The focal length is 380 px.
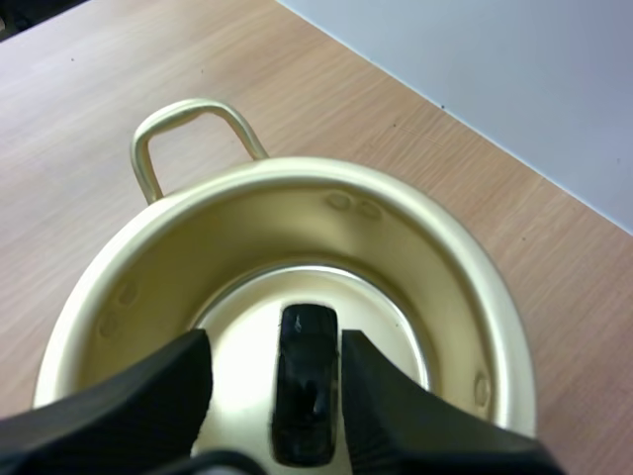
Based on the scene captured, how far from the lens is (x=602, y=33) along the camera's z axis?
0.533ft

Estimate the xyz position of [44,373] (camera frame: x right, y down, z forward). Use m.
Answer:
(-0.099, 0.047, 0.136)

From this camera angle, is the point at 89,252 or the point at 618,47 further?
the point at 89,252

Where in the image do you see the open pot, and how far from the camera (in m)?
(435,256), 0.134 m

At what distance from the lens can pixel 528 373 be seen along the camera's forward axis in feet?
0.371

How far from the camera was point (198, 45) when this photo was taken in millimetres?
322

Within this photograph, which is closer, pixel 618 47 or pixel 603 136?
pixel 618 47

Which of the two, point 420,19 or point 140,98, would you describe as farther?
point 140,98

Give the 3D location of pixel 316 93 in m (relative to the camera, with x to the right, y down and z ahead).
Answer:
(-0.002, -0.109, 0.282)

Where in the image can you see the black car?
(307,386)

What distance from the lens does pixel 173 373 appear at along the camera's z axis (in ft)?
0.291

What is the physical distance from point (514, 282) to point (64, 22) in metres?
0.440

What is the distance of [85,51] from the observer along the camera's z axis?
33.2 centimetres

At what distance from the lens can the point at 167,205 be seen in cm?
15.9

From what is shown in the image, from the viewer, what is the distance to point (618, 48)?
16.2cm

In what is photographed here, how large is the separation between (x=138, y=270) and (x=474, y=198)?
18.5cm

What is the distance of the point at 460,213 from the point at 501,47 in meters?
0.091

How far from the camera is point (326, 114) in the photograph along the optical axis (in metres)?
0.271

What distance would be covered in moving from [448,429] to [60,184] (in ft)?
0.965
